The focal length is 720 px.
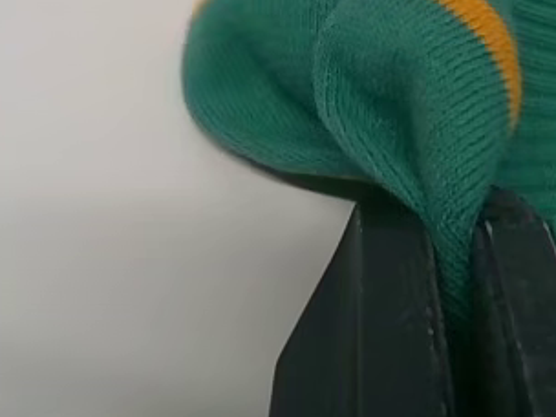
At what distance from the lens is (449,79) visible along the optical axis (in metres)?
0.075

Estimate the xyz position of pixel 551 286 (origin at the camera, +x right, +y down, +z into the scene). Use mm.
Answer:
(26, 7, 67)

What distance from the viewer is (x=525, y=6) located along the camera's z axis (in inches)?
4.07

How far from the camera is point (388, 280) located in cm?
6.6

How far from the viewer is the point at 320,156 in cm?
9.8

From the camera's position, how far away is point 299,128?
3.88 inches

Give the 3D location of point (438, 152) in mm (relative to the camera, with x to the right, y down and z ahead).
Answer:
(17, -6, 74)

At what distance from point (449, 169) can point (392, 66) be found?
14 millimetres

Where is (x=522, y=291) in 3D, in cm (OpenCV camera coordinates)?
(2.3, 0.8, 6.5)

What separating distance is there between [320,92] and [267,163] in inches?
0.75

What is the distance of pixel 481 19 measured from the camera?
78 millimetres

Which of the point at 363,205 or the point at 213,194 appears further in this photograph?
the point at 213,194

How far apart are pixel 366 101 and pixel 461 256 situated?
0.022 meters

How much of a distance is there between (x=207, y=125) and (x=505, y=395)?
0.059 m

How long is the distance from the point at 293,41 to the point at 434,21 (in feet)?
0.085

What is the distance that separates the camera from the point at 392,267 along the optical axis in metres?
0.068

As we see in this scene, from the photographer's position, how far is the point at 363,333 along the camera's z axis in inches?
2.45

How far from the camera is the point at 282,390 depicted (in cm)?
6.5
